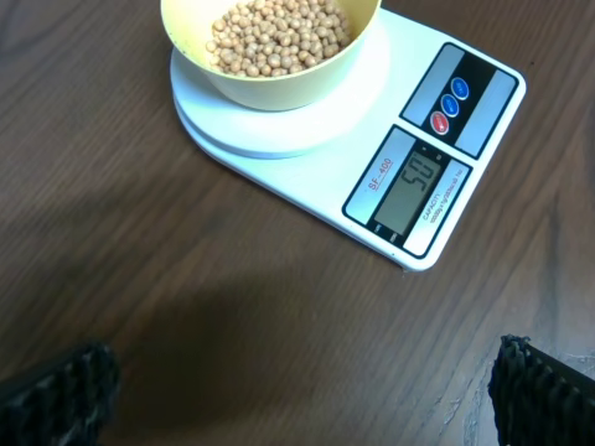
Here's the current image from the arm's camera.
The pale yellow bowl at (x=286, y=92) lies to the gripper's left.
The display lies to the gripper's right.
The scale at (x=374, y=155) lies to the gripper's right.
The forward distance from the fingertips along the tool axis to the scale is 169 millimetres.
Ignoring sideways offset, the pale yellow bowl is ahead of the fingertips along the approach axis by 152 millimetres.
The up/down move of the end effector in its own frame that lines it up with the pale yellow bowl is 41 millimetres up.
For the fingertips to be even with the display, the arm must advance 161 millimetres.
